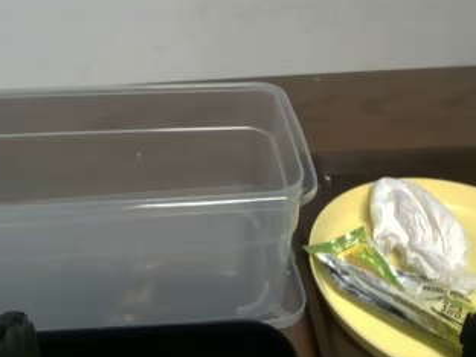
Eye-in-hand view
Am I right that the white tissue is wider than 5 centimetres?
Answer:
Yes
